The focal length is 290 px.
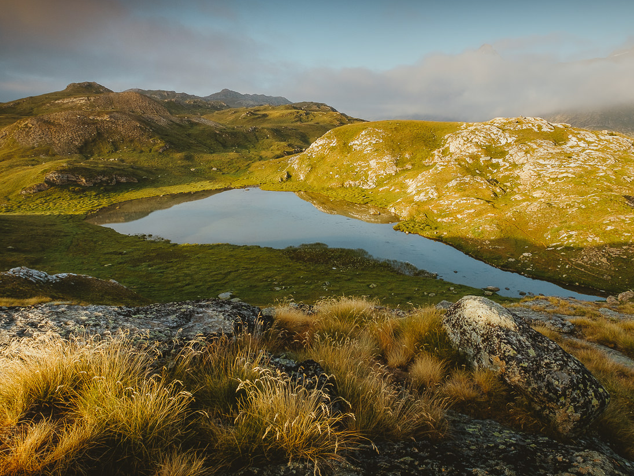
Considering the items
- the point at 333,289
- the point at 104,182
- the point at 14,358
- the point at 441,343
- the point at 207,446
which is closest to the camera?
the point at 207,446

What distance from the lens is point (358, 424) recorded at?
12.9 ft

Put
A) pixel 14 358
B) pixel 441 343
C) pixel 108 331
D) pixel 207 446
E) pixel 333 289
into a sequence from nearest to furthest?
1. pixel 207 446
2. pixel 14 358
3. pixel 108 331
4. pixel 441 343
5. pixel 333 289

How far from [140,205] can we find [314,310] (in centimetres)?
7147

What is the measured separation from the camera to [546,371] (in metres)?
5.17

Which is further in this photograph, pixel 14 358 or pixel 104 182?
pixel 104 182

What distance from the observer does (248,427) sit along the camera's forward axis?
362cm

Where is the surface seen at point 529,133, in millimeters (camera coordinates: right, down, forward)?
(53077, -25913, 69404)

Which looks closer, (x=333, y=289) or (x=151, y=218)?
(x=333, y=289)

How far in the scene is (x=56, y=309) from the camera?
22.3ft

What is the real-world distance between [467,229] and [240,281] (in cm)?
3844

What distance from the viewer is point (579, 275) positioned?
3511cm

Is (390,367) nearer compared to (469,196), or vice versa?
(390,367)

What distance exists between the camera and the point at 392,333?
7998 mm

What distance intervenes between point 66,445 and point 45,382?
1.34m

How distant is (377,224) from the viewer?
56.6m

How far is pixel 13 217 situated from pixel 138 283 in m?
41.5

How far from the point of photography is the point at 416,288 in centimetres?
3034

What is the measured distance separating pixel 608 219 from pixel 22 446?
2357 inches

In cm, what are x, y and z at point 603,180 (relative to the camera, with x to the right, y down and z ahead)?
(5205, -1028, 4961)

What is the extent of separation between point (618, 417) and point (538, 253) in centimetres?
4453

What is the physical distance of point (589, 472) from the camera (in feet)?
11.6

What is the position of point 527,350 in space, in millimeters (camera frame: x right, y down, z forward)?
(4258, 2261, 5580)
